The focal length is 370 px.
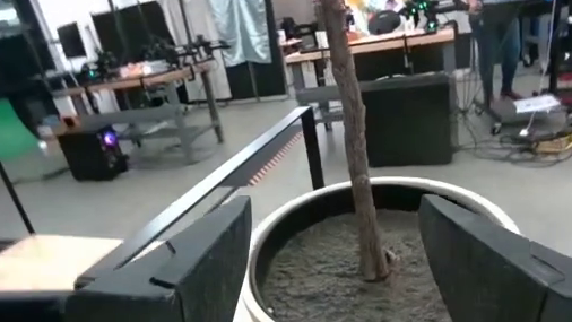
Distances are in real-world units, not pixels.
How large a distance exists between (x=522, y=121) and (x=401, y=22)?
1.22m

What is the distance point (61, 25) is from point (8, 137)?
1534mm

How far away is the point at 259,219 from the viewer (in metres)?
2.23

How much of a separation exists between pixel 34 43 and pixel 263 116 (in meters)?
2.83

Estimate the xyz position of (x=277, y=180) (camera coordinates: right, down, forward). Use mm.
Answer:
(-57, 138, 2699)

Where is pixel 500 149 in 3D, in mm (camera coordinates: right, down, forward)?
(1498, -78, 2470)

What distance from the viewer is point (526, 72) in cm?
362.5

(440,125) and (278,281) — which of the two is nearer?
(278,281)

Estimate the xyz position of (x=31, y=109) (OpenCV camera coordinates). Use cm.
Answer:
(-302.9, -62.1, 454.6)

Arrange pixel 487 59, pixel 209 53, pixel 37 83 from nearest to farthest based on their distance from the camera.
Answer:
pixel 487 59, pixel 209 53, pixel 37 83

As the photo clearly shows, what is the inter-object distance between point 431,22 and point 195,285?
3.12 m

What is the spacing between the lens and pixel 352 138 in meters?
0.16

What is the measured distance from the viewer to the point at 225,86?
15.394 ft

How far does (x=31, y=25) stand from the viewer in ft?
14.39

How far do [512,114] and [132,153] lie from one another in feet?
11.74

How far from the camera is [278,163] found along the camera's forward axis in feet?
9.87

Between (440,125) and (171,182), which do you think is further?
(171,182)

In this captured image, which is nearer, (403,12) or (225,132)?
(403,12)

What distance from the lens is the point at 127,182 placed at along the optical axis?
3.19 m

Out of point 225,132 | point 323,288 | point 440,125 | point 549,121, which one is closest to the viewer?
point 323,288

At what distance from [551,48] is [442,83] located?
1.23 meters

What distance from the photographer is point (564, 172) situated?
2.04 meters

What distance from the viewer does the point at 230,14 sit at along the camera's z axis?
369.1 centimetres
